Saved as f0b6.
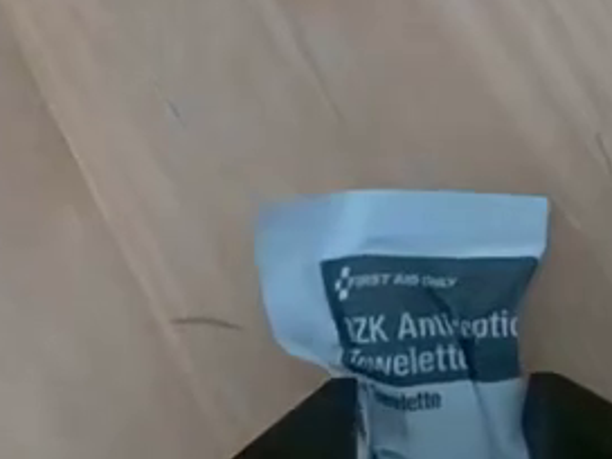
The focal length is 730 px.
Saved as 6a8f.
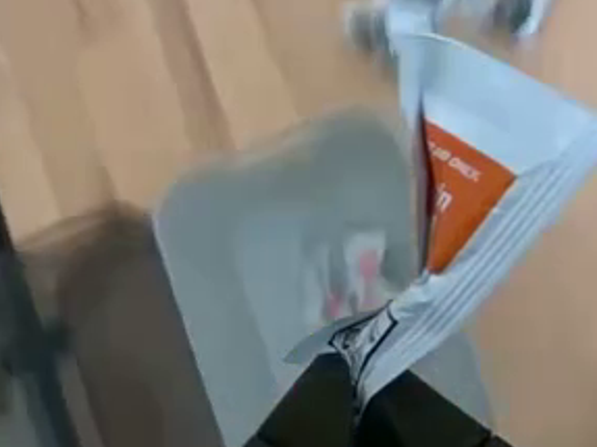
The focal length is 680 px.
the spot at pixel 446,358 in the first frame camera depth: 105 mm
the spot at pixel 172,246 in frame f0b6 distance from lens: 125 mm
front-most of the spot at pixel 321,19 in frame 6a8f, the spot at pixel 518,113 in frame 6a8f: The spot at pixel 518,113 in frame 6a8f
